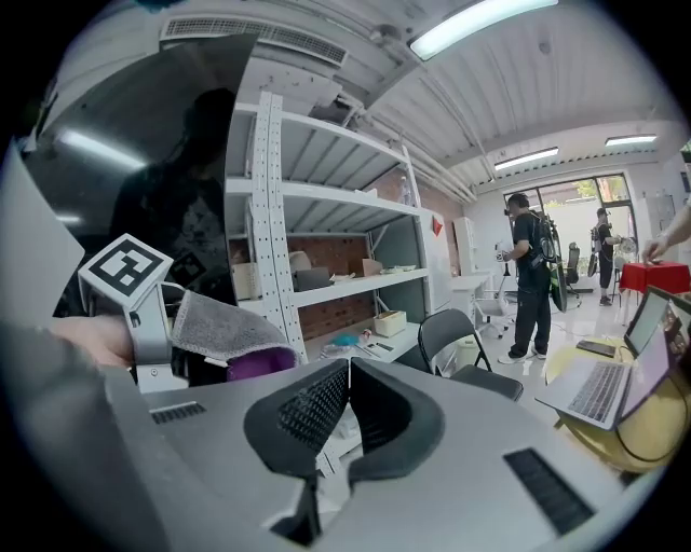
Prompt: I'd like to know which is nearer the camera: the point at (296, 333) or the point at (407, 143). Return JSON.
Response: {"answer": "point at (296, 333)"}

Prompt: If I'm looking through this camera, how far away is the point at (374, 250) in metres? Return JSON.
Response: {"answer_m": 1.59}

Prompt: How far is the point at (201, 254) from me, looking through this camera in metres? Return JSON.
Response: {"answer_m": 0.16}

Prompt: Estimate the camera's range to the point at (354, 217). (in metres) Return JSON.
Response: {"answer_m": 1.10}

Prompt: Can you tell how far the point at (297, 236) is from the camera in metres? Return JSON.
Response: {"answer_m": 1.27}

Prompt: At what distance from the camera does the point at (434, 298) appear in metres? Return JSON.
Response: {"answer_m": 1.21}

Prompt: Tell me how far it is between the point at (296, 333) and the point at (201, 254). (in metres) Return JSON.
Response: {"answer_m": 0.47}

